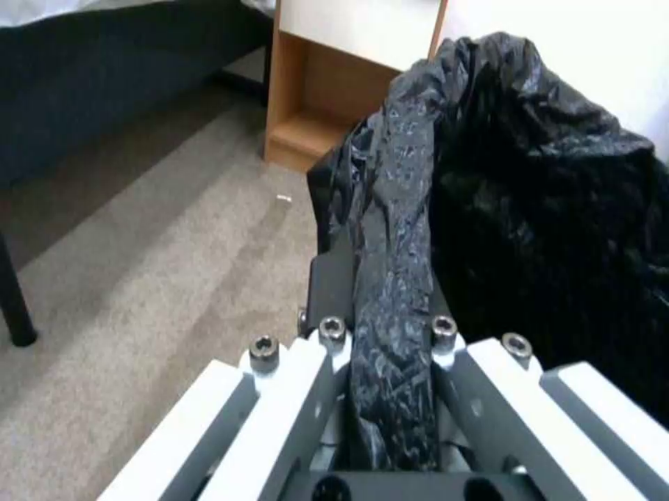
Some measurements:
Give an estimate of the distance between the spot at 258,110 and the spot at 361,24. Give it in centimetres. Tell me briefly.
I'd say 54 cm.
Measure how far the spot at 463,406 and the spot at 32,382 are from each other. Give it in centimetres. Tell me briefly.
58 cm or so.
What is the distance between the spot at 394,212 and the spot at 72,256, measured point to point, in centimetres? Tell me briefly.
Somewhere around 69 cm.
Depth of the spot at 32,382 from the viewer, in centimetres? Tell me briefly.
About 45 cm.
depth from camera for the spot at 394,212
Give it in centimetres. Tell me briefly.
The camera is 11 cm from the spot at 394,212.
depth of the spot at 463,406
Give it in centimetres. Tell me briefly.
It's 9 cm away.
Which would the camera see as farther away: the spot at 361,24 or the spot at 258,110? Tell me briefly.
It would be the spot at 258,110.
